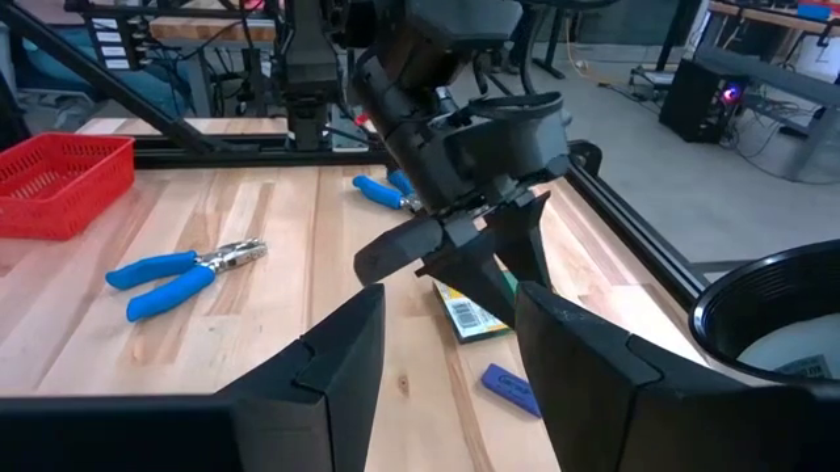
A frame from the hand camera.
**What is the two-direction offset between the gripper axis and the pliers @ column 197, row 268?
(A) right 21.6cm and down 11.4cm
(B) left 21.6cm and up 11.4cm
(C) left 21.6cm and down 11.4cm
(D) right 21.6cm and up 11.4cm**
(C)

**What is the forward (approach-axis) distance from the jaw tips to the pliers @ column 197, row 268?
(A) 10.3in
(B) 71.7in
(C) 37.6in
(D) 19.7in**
(A)

